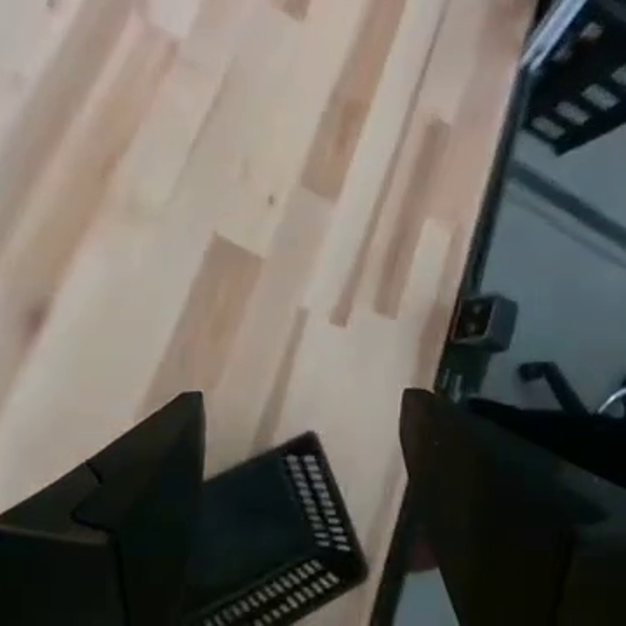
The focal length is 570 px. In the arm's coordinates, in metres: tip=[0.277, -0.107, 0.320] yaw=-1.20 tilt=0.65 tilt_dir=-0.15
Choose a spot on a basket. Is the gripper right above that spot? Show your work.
Basket: pixel (272, 532)
Spot straight below the gripper: (108, 428)
Gap right in the picture ≈ 0.126 m
Gap up in the picture ≈ -0.078 m
Picture right, in the arm's axes = (cos(yaw), sin(yaw)) = (cos(-1.20), sin(-1.20)) = (0.362, -0.932)
Picture up, in the arm's axes = (-sin(yaw), cos(yaw)) = (0.932, 0.362)
Move = gap right · picture right + gap up · picture up = 0.126 · (0.362, -0.932) + (-0.078) · (0.932, 0.362) = (-0.027, -0.146) m
Target = tip + move = (0.277, -0.107) + (-0.027, -0.146) = (0.250, -0.253) m
Length of the move = √((-0.027)² + (-0.146)²) = 0.148 m
Lined up (within 0.02 m)? 0.148 ≥ 0.02, so no
